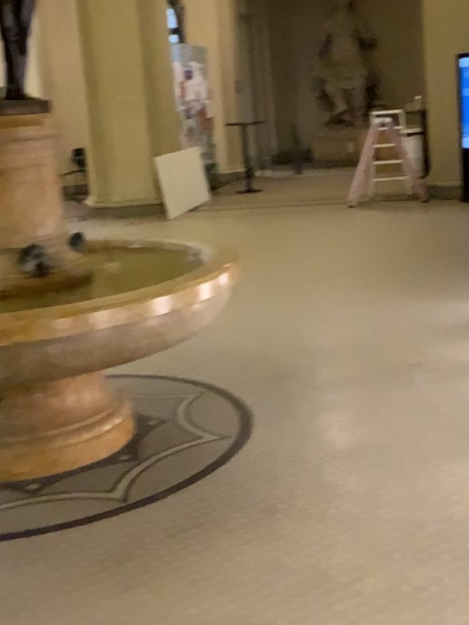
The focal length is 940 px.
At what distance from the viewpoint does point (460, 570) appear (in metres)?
2.97

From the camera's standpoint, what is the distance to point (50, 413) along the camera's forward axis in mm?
4233

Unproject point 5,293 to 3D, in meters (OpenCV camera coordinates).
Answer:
(-0.98, -0.08, 4.10)

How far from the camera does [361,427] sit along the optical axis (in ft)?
13.8

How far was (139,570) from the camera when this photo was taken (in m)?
3.17

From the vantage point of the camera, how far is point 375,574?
2993 millimetres

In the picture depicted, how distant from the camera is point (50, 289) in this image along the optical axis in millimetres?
4193

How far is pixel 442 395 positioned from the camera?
14.8 ft

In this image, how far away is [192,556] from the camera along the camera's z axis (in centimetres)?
322

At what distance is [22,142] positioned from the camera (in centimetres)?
400

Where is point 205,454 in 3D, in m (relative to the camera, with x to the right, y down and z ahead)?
(-0.12, 0.60, 4.07)
